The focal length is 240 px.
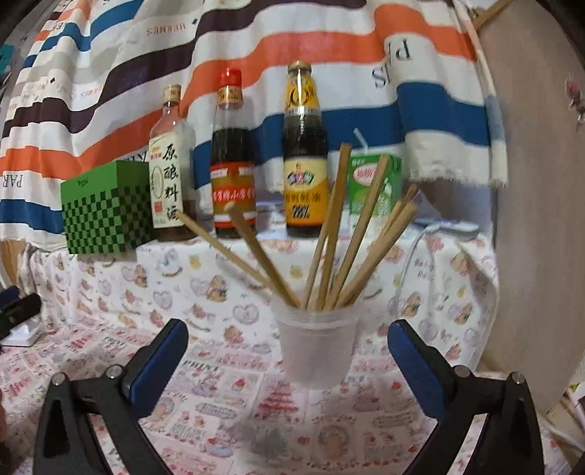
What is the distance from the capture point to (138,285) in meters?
0.303

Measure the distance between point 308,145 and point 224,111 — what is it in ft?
0.441

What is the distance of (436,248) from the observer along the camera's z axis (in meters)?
0.259

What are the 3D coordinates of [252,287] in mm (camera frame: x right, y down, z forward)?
(-51, 64, 292)

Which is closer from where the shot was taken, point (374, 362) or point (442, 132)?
point (442, 132)

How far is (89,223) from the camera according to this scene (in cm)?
26.5

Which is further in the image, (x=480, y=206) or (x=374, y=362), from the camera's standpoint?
(x=480, y=206)

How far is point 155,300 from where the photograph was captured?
0.306 meters

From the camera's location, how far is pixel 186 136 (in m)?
0.306

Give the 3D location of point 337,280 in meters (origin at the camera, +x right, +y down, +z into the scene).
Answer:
(0.037, 0.035, 0.191)

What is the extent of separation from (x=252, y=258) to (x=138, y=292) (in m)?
0.204

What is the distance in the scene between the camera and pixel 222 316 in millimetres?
302

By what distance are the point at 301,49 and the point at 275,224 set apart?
11.29 inches

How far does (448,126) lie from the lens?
200 mm

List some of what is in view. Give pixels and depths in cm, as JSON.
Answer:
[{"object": "cup", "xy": [316, 347], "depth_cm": 20.0}, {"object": "chopsticks", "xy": [331, 239], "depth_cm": 16.9}]

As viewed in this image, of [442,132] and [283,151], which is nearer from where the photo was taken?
[442,132]

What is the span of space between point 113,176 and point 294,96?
0.265 meters

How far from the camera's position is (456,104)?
0.216 m
